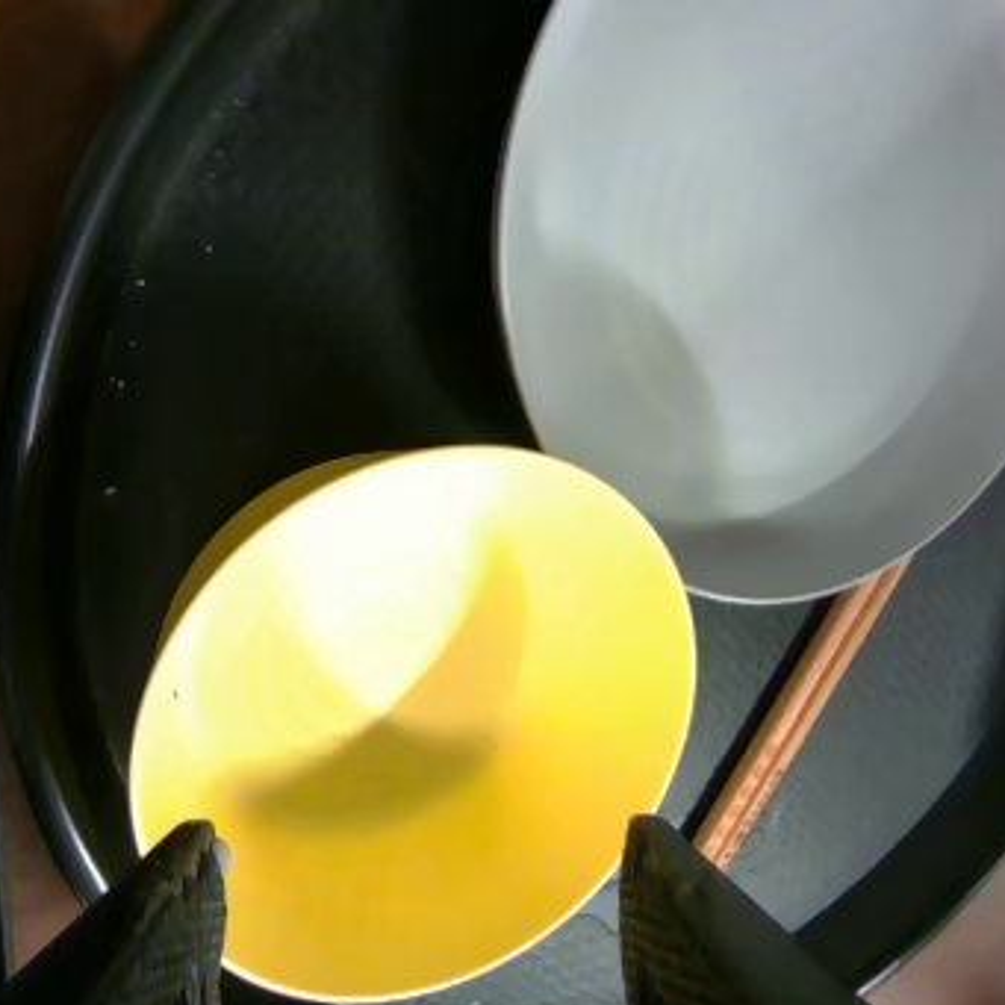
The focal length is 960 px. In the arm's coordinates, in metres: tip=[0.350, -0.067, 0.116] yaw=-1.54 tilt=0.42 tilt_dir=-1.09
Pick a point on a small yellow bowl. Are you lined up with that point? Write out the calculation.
Small yellow bowl: pixel (414, 723)
Spot straight below the gripper: (213, 560)
Error right in the image ≈ 0.048 m
Error up in the image ≈ -0.052 m
Image right, in the arm's axes = (cos(yaw), sin(yaw)) = (cos(-1.54), sin(-1.54)) = (0.031, -1.000)
Image up, in the arm's axes = (-sin(yaw), cos(yaw)) = (1.000, 0.031)
Move = error right * image right + error up * image up = 0.048 * (0.031, -1.000) + (-0.052) * (1.000, 0.031) = (-0.051, -0.050) m
Target = tip + move = (0.350, -0.067) + (-0.051, -0.050) = (0.299, -0.117) m
Length of the move = sqrt((-0.051)^2 + (-0.050)^2) = 0.071 m
Lined up (within 0.02 m)? 0.071 >= 0.02, so no
